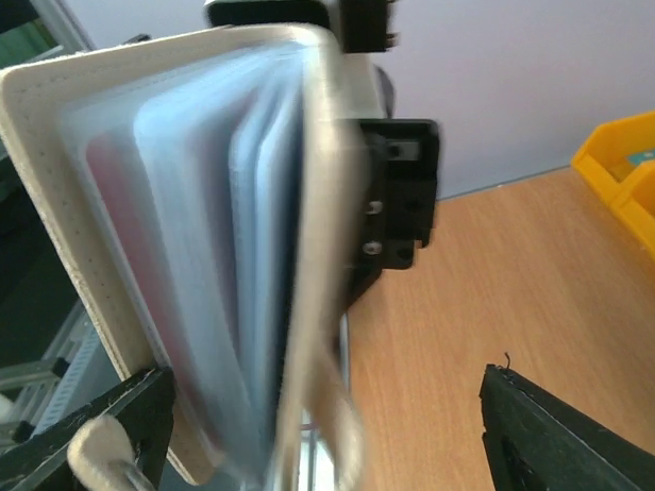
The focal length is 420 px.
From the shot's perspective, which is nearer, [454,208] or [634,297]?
[634,297]

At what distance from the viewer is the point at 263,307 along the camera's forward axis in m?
0.075

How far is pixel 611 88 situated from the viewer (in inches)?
26.47

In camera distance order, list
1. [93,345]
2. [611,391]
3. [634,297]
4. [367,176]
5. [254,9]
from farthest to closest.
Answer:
[93,345] > [634,297] > [611,391] > [367,176] > [254,9]

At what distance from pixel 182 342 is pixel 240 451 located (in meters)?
0.030

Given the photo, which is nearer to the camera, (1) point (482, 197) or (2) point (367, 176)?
(2) point (367, 176)

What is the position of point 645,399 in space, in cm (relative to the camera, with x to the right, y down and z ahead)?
(30.9, 14.9, 40.6)

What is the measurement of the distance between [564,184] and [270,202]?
2.337ft

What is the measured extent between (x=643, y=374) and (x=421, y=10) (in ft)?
1.761

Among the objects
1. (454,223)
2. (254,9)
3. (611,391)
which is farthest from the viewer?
(454,223)

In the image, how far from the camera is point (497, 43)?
629 millimetres

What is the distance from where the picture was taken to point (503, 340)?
1.639 ft

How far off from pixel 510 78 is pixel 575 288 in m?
0.353

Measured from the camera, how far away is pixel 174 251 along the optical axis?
0.069 metres

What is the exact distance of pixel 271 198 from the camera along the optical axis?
0.067 m

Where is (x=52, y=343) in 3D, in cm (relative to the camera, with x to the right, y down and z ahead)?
(-52.6, 18.8, 78.9)

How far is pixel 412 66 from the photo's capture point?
0.654m

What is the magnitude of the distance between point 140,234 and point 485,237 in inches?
24.52

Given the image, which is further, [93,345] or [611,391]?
[93,345]

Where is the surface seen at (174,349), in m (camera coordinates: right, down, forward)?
(-0.030, 0.021, 0.083)

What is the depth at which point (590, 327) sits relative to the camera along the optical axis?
0.475 meters

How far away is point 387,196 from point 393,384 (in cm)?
36.8

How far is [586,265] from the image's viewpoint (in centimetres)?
53.8
